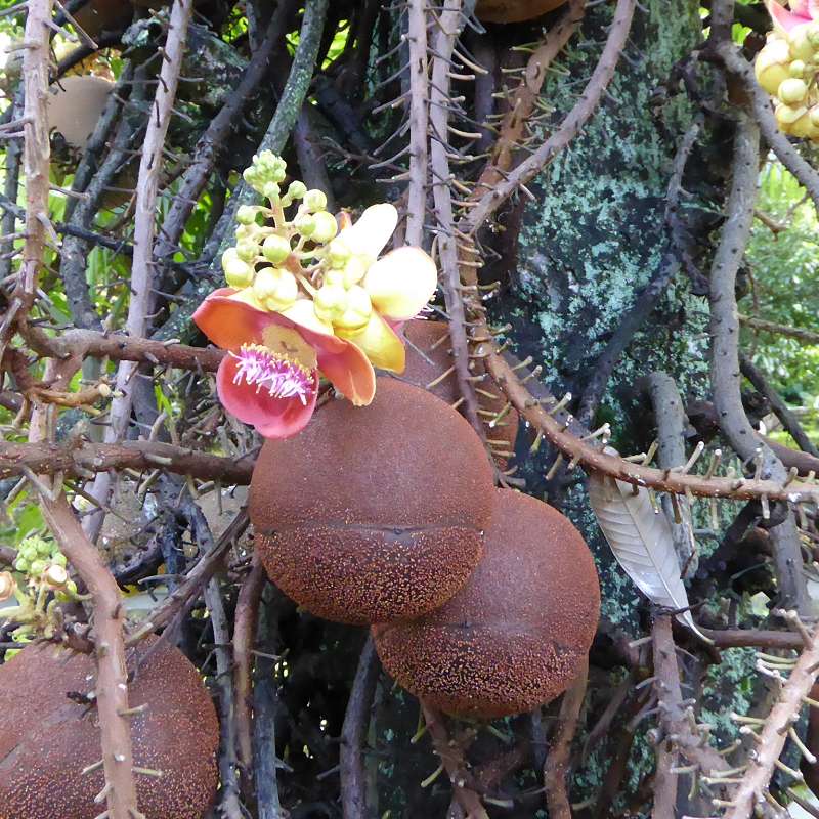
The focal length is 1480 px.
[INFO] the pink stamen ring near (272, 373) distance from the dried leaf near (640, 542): 13.4 in
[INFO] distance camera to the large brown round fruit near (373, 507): 36.0 in
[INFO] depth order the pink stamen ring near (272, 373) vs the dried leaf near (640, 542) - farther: the dried leaf
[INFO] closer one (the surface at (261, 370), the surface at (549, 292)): the surface at (261, 370)
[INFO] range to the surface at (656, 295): 54.5 in
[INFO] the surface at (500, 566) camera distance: 38.7 in
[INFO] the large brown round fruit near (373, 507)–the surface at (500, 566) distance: 4.5 in
